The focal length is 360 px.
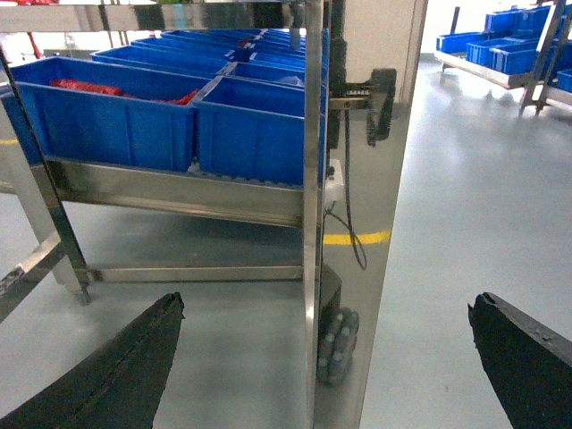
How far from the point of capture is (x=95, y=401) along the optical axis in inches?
2.66

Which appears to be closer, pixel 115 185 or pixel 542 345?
pixel 542 345

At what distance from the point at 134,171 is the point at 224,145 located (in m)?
0.22

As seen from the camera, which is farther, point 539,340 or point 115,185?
point 115,185

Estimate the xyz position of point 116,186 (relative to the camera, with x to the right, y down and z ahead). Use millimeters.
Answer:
(-416, -87, 845)

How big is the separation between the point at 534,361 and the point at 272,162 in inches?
32.86

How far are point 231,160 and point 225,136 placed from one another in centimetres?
6.2

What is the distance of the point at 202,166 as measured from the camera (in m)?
0.88

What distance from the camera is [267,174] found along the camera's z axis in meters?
0.90

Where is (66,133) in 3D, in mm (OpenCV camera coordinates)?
(-523, -207, 825)

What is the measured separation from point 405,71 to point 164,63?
152.8 cm

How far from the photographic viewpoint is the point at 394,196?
19.4 cm

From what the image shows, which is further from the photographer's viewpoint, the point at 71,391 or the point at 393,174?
the point at 393,174

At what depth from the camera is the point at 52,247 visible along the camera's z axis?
772mm

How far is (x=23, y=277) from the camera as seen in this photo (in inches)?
27.07

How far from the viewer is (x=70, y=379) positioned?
7.0cm

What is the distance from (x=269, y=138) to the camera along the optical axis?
0.85 meters
